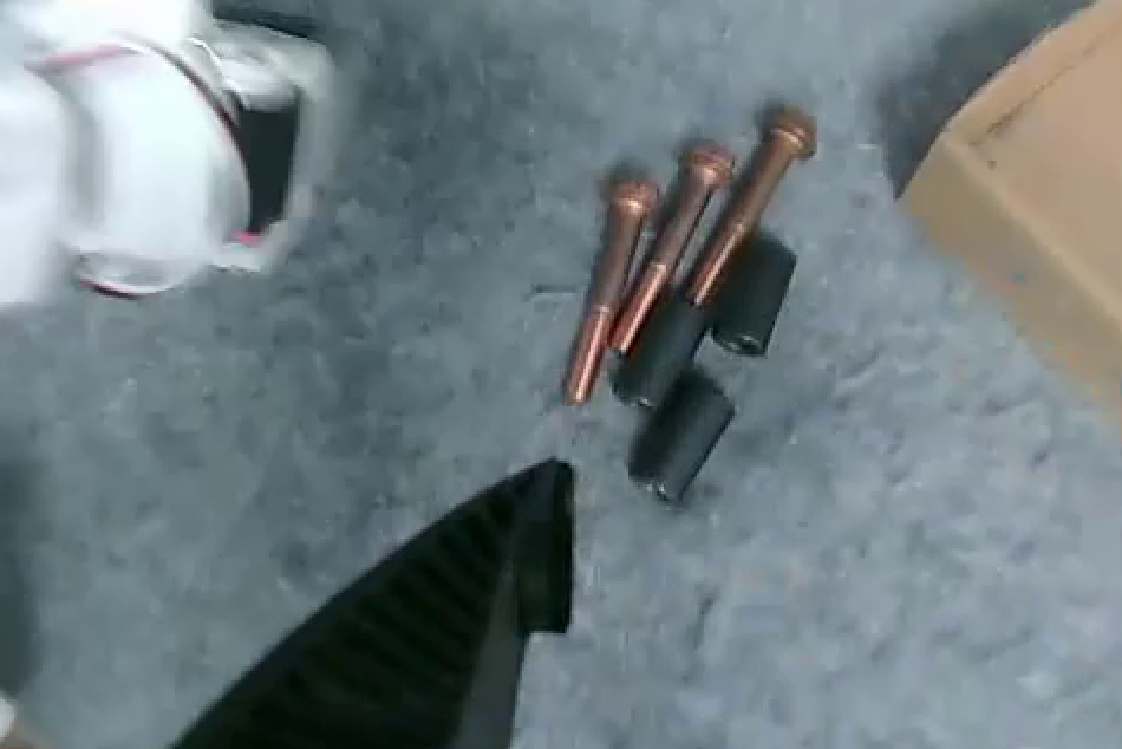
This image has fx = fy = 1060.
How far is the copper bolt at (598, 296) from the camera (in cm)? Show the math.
Physical size ≈ 7.1 cm
Edges: (565, 395), (637, 181)
Size in pixels = √((637 − 565)² + (395 − 181)²) = 226 px
Depth = focal length × physical size ÷ size in pixels = 1060 × 7.1 ÷ 226 = 33.3 cm
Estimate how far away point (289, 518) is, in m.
0.31
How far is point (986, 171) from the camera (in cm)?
30.3
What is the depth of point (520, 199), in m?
0.34
